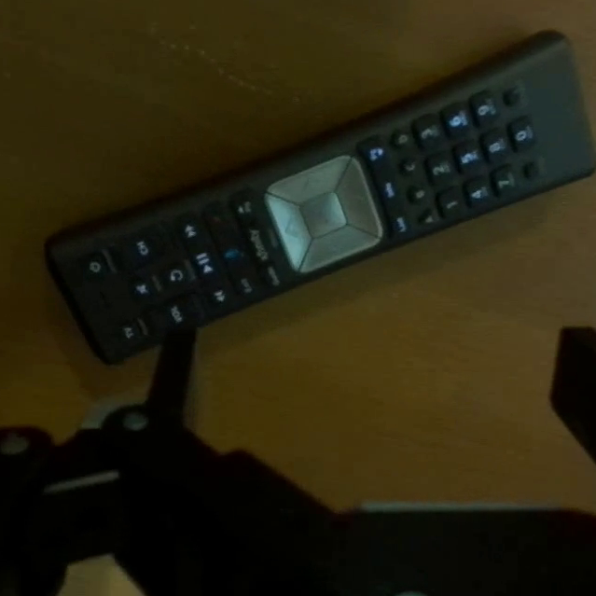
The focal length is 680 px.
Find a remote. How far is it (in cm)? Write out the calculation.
Pixel: (483, 140)
Edge pixels: (71, 310), (581, 97)
Size in pixels = sqrt((581 - 71)^2 + (310 - 97)^2) = 553 px
Real size: about 18.7 cm
Distance = focal length * real size / size in pixels = 680 * 18.7 / 553 = 23.0 cm
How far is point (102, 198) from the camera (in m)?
0.251
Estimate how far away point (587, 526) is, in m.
0.093
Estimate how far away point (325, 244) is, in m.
0.235
